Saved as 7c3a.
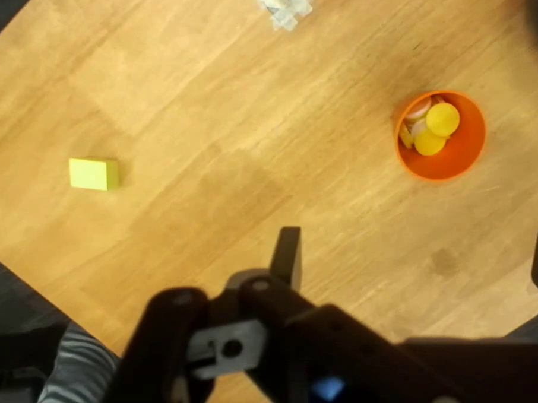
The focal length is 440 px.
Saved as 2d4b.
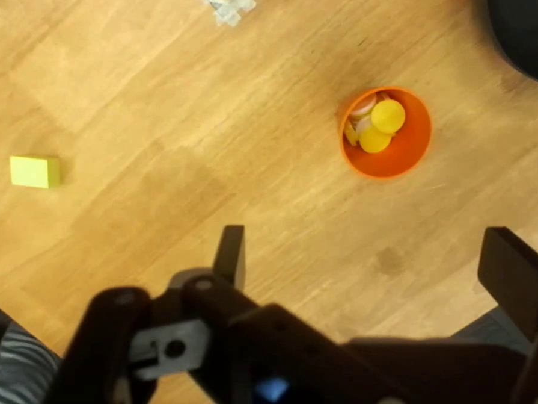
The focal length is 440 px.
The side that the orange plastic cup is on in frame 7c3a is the right.
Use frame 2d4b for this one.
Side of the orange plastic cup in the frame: right.
